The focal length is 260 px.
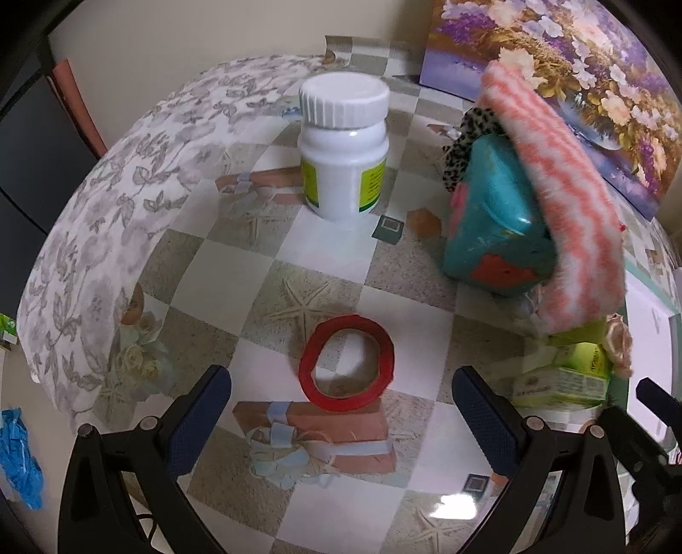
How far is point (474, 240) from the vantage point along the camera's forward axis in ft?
0.432

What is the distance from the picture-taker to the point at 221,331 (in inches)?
6.45

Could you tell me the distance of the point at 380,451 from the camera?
137 mm

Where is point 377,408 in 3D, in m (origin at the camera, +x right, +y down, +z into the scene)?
(0.023, 0.071, 0.147)

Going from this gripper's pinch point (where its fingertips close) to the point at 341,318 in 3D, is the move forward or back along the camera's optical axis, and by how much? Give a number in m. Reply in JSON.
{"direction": "forward", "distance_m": 0.019}

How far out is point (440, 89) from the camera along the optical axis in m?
0.297

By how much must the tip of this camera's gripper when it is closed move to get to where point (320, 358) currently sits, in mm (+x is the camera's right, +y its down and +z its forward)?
(-12, 6, 27)

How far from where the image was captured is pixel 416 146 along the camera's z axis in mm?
236

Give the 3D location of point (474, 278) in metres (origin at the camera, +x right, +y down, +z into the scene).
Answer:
(0.093, -0.010, 0.164)

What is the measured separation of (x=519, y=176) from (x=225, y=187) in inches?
9.16

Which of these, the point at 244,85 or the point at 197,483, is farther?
the point at 244,85

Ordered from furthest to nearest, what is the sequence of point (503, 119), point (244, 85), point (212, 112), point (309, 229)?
1. point (244, 85)
2. point (212, 112)
3. point (309, 229)
4. point (503, 119)

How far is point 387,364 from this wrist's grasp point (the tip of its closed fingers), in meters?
0.031

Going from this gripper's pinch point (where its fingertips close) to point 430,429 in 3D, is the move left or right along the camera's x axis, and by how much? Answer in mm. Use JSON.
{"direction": "right", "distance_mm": 57}

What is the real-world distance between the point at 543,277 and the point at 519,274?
0.018 metres

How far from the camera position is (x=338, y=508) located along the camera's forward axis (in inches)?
4.81

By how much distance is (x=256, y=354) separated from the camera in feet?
0.521

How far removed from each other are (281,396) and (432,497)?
121mm

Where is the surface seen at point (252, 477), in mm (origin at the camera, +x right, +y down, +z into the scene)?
(-56, 117, 129)

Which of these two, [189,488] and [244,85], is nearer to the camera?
[189,488]

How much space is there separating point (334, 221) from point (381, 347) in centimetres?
10.1

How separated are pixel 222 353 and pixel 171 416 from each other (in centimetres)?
9.6

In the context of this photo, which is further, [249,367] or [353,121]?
[249,367]

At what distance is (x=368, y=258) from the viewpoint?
18.5 centimetres

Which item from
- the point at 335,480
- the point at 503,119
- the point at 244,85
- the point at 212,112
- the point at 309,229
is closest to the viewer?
the point at 503,119

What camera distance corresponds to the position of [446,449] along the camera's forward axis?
135 mm

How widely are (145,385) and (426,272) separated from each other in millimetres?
227
